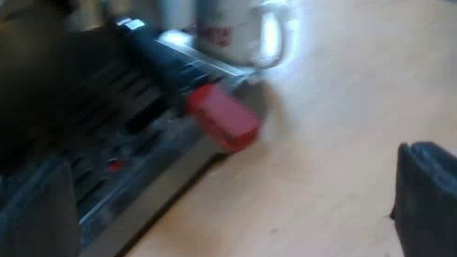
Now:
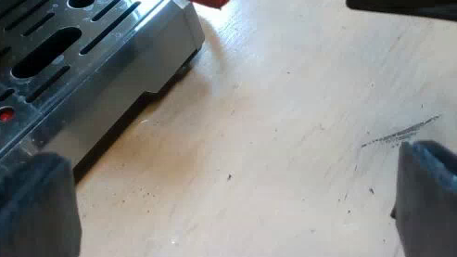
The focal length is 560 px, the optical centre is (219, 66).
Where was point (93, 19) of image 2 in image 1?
hidden
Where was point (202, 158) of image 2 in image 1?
[254, 211]
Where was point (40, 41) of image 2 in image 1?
[143, 105]
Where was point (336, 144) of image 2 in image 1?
[363, 215]
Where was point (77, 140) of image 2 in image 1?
[162, 188]
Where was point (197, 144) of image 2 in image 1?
[252, 198]
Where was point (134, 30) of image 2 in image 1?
hidden
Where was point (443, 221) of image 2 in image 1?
on the gripper
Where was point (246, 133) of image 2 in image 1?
[291, 194]
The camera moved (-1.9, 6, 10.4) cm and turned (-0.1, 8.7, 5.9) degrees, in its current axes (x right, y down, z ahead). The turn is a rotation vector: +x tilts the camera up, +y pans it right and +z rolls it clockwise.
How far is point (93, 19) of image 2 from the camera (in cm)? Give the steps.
Match in image 1: hidden, so can't triangulate
Depth ≈ 38.9 cm
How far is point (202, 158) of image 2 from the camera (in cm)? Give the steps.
Match in image 1: (254, 211)
Lens distortion: small
Without the rotation = (254, 211) rotated by (0.1, -8.7, -5.9) degrees = (184, 210)
Shift in y = 210 - 158 = 52 px
Pixels from centre = 210 - 66 = 144 px
Depth = (focal length × move down - pixels from centre × move ahead) / shift = (560 × 6 - 144 × 10.4) / 52 = (3360 - 1497.6) / 52 = 1862.4 / 52 = 35.8 cm
